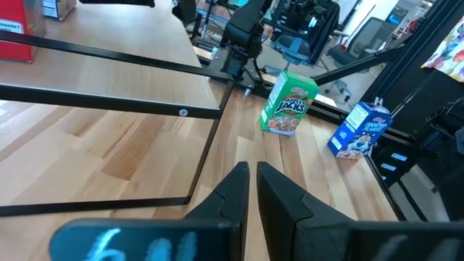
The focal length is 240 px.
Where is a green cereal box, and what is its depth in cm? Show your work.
Pixel: (295, 90)
Edge pixels: (274, 132), (302, 77)
Apparent size = √((302 − 274)² + (132 − 77)²) = 62 px
Actual size ≈ 12.7 cm
Distance from the camera = focal length × actual size ÷ apparent size = 240 × 12.7 ÷ 62 = 49.2 cm
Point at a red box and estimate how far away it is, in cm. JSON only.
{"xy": [22, 17], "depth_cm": 15.8}
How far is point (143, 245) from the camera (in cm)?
3.5
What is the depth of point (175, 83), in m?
0.23
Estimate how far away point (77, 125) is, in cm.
33.8
